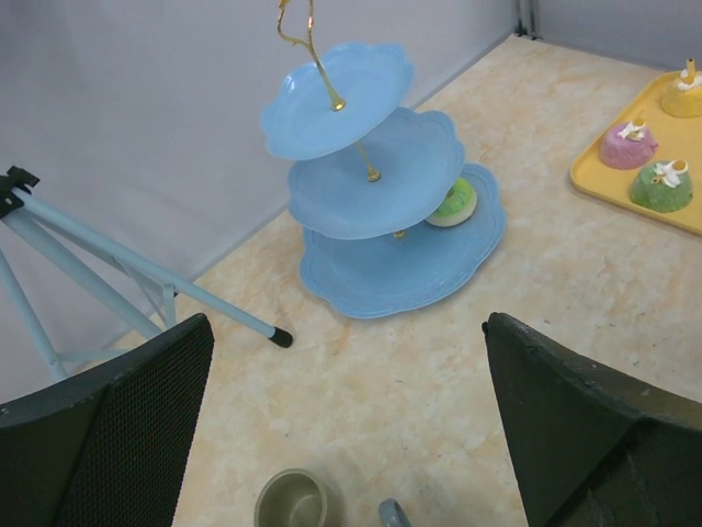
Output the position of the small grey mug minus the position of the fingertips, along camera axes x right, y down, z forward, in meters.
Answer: (-0.051, 0.199, 0.280)
